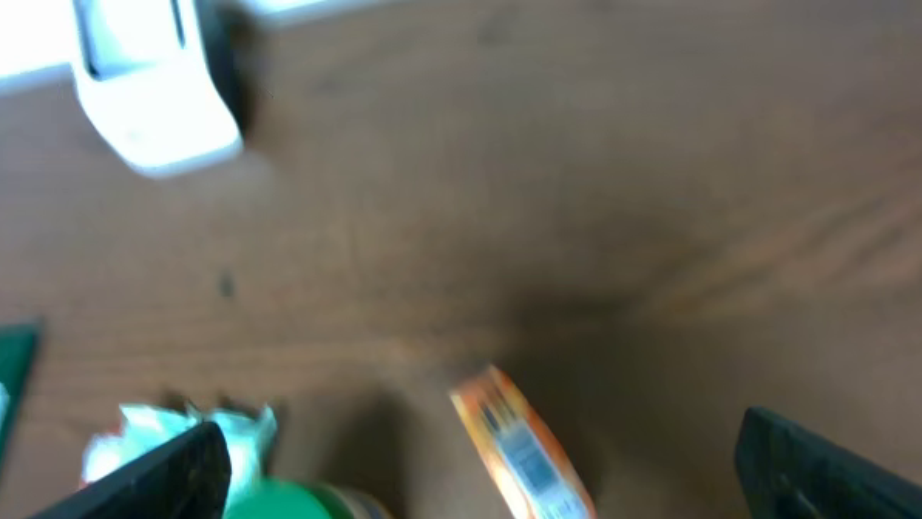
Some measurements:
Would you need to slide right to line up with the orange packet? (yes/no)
Yes

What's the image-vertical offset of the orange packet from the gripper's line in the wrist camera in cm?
About 8 cm down.

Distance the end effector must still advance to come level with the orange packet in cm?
About 8 cm along the axis.

